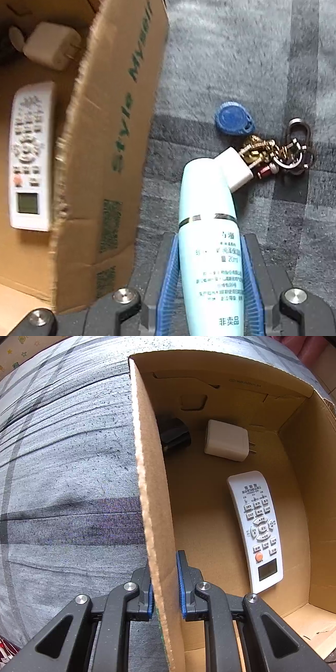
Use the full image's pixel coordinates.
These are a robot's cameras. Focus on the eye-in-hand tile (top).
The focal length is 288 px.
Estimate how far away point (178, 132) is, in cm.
23.4
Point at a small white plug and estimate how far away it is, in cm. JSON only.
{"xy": [235, 168], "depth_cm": 20.9}
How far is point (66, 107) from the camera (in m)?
0.241
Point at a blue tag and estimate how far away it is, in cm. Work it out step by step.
Location: (234, 119)
Edge pixels: (214, 117), (253, 120)
Span in the image = √((253 − 214)² + (120 − 117)²) = 39 px
Physical span ≈ 3.2 cm
Distance from the camera = focal length × physical span ÷ span in the image = 288 × 3.2 ÷ 39 = 23.6 cm
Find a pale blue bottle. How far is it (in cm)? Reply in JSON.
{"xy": [211, 250], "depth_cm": 10.6}
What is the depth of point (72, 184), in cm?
12.2
